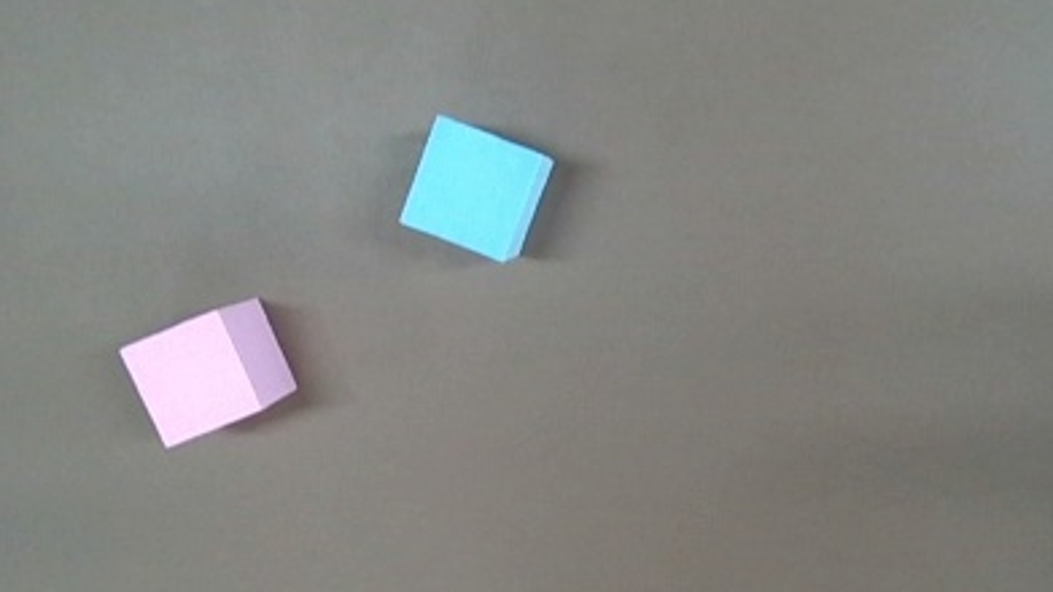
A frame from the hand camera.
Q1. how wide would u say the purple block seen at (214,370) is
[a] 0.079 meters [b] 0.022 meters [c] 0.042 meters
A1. a

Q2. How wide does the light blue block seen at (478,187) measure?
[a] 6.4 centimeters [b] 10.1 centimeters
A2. a

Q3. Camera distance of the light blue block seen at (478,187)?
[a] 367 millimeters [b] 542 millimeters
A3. b

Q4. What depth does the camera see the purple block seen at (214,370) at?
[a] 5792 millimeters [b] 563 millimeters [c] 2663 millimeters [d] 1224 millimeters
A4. b

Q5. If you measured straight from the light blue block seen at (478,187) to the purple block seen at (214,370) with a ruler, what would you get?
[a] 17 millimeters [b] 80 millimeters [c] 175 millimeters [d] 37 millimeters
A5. c

